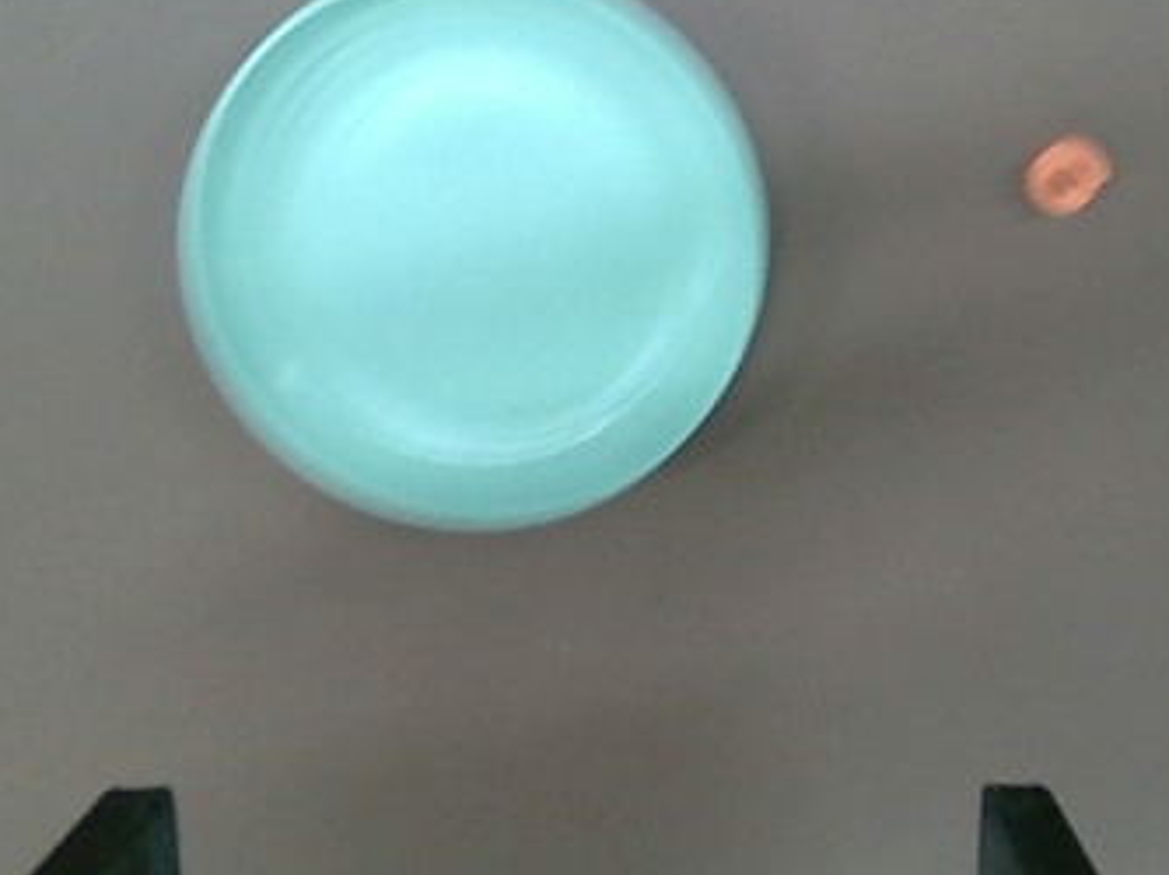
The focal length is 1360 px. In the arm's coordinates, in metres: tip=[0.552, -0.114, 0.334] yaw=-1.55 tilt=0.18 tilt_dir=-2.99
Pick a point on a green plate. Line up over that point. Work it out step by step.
Green plate: pixel (474, 236)
Going straight down, the gripper lands at: (615, 235)
Gap right in the image ≈ -0.050 m
Gap up in the image ≈ 0.001 m
Image right, in the arm's axes = (cos(yaw), sin(yaw)) = (cos(-1.55), sin(-1.55)) = (0.021, -1.000)
Image up, in the arm's axes = (-sin(yaw), cos(yaw)) = (1.000, 0.021)
Move = gap right · image right + gap up · image up = -0.050 · (0.021, -1.000) + 0.001 · (1.000, 0.021) = (0.000, 0.050) m
New position = tip + move = (0.552, -0.114) + (0.000, 0.050) = (0.552, -0.064) m
Length of the move = √(0.000² + 0.050²) = 0.050 m
Already lined up (within 0.02 m)? 0.050 ≥ 0.02, so no
